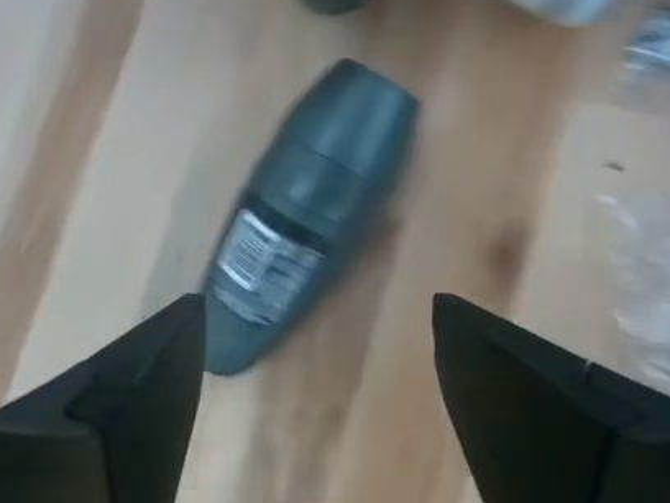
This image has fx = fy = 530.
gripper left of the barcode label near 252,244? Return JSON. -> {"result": false}
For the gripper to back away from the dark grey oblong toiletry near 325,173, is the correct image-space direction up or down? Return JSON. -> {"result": "down"}
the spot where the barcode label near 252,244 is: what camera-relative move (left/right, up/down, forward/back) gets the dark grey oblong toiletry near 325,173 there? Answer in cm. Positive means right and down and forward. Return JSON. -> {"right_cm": -2.3, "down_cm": 2.2, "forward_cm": 0.3}
